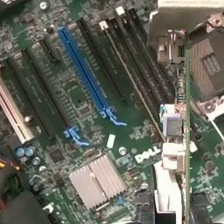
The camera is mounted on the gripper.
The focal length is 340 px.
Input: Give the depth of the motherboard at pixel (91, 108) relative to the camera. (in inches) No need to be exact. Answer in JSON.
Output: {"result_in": 14}
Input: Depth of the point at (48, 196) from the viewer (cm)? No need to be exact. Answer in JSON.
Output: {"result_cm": 36}
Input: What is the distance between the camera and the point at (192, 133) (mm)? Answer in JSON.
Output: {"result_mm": 341}
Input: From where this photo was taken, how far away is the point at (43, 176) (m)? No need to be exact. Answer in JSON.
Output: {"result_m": 0.36}
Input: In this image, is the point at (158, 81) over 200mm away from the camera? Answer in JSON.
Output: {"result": true}
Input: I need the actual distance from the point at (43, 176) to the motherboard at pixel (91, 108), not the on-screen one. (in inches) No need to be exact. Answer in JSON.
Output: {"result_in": 3}
